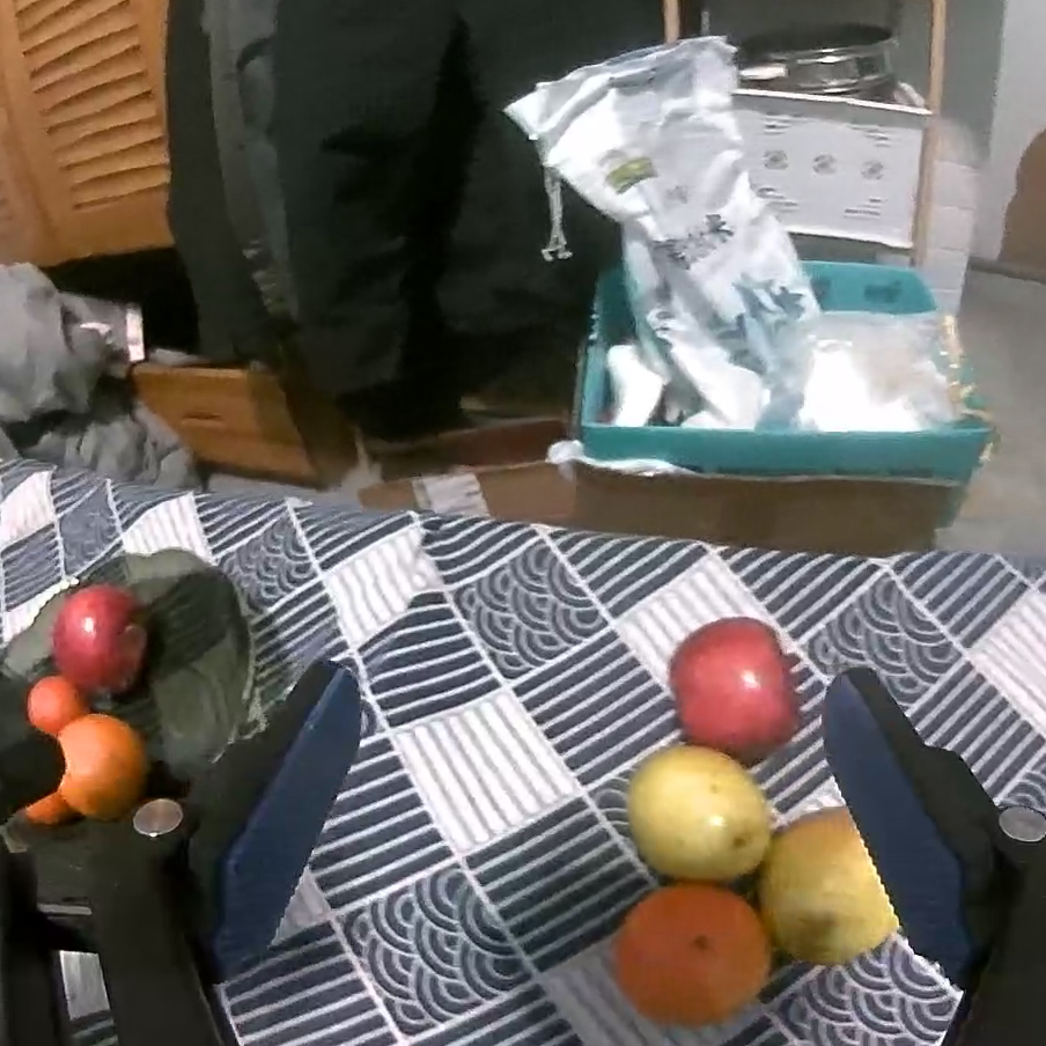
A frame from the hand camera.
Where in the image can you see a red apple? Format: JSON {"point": [735, 686]}
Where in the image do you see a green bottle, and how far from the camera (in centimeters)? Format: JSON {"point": null, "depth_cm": null}
